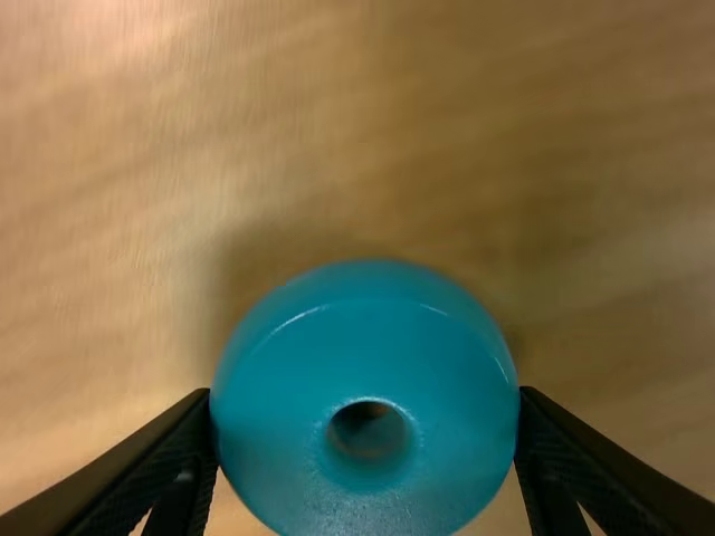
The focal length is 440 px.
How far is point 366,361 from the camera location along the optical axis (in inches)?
3.02

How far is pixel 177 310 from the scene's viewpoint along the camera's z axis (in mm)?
96

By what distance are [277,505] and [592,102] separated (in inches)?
3.92

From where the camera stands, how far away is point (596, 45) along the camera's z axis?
0.08m

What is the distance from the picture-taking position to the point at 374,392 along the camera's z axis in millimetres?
78

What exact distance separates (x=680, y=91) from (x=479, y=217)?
4.5 centimetres

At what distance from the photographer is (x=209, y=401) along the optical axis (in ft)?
0.26

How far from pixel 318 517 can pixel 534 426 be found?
0.147ft

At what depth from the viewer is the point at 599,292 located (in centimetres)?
9.7

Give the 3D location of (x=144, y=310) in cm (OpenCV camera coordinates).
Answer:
(-4.8, 1.0, 9.6)

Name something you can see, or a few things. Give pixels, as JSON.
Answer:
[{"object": "light blue ring", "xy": [314, 370]}]

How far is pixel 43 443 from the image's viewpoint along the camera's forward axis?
0.11 metres

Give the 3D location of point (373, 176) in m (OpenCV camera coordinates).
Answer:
(0.002, -0.018, 0.089)

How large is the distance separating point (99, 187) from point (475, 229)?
7.8 cm

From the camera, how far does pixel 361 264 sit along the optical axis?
0.09 metres

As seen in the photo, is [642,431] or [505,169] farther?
[642,431]

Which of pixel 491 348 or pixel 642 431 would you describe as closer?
pixel 491 348
